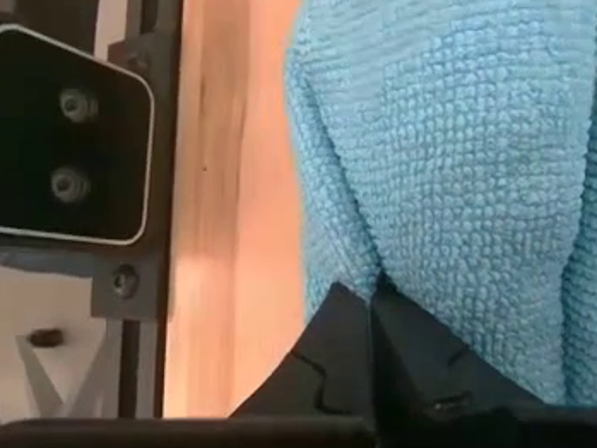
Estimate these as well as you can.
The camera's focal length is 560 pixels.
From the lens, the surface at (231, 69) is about 14.1 centimeters away.
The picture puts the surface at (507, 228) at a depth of 8.2 centimeters.
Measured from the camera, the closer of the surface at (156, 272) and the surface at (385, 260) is the surface at (385, 260).
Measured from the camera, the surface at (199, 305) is 13.7 centimeters away.
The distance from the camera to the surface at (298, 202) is 12.8 centimeters.
